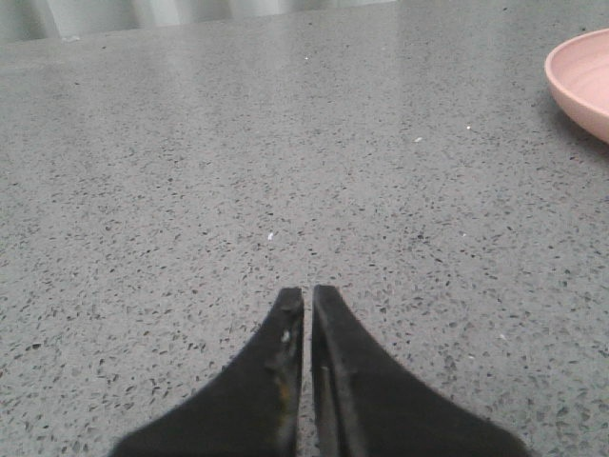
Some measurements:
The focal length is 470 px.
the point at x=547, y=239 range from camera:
196 mm
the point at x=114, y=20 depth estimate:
639 mm
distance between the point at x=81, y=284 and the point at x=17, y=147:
191 mm
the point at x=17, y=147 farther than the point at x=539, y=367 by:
194 mm
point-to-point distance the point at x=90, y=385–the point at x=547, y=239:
184 mm
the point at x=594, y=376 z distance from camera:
144 mm
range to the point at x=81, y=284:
207 mm
